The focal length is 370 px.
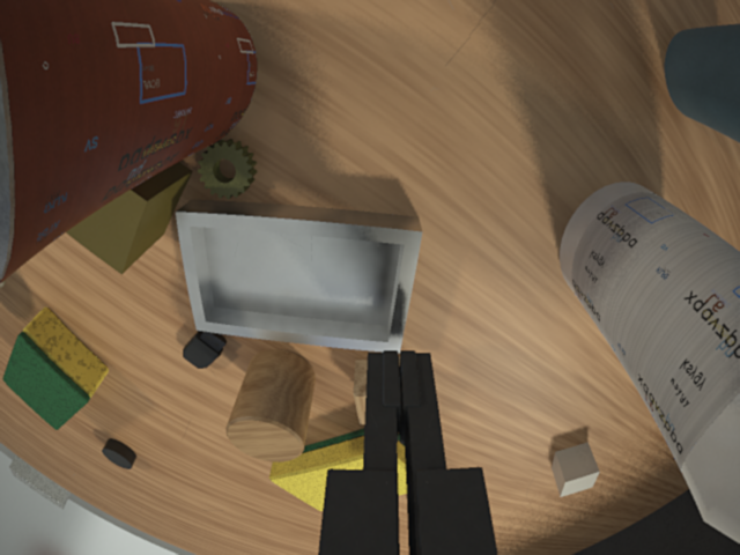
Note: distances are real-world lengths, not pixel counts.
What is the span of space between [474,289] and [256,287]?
109 mm

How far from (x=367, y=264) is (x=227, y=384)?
0.425 feet

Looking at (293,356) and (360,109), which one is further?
(293,356)

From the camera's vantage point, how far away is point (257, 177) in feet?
0.498

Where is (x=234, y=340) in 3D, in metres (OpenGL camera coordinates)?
(-0.078, -0.036, -0.201)

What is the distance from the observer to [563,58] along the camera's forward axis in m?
0.119

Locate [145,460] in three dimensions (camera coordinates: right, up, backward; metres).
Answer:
(-0.230, -0.187, -0.297)

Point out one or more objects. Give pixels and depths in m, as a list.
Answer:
- bottle [668,327]: 0.088 m
- tray [300,272]: 0.173 m
- cylinder [273,407]: 0.167 m
- cube [133,219]: 0.119 m
- plug [204,348]: 0.195 m
- gear [216,175]: 0.146 m

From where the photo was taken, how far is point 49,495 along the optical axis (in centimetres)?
139.5

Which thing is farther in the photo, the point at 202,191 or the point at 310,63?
the point at 202,191

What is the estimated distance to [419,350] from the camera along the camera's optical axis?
0.200 m

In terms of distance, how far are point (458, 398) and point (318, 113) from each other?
18.2cm

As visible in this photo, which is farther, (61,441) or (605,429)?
(61,441)

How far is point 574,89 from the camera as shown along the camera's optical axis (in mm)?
126

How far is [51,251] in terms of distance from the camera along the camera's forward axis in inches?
6.79

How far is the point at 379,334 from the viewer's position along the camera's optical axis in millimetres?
181

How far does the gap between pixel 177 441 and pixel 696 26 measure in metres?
0.450

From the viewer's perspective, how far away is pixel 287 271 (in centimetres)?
17.2
